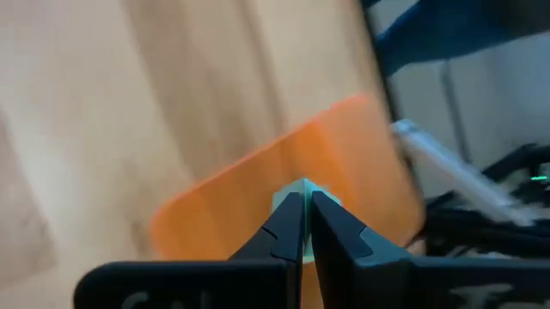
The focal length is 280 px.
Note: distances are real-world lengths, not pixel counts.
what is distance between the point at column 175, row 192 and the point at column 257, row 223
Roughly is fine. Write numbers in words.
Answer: seventy-four millimetres
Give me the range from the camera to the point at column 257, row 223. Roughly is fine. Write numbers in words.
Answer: two hundred forty-three millimetres
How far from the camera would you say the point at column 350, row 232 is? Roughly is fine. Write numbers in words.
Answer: seventy-two millimetres
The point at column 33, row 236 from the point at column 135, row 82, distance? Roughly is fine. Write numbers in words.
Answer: one hundred twenty millimetres
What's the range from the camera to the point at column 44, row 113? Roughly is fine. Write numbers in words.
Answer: one hundred eighty millimetres
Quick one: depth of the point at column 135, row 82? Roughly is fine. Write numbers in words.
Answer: two hundred six millimetres
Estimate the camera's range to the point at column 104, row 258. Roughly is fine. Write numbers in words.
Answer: one hundred ninety-one millimetres
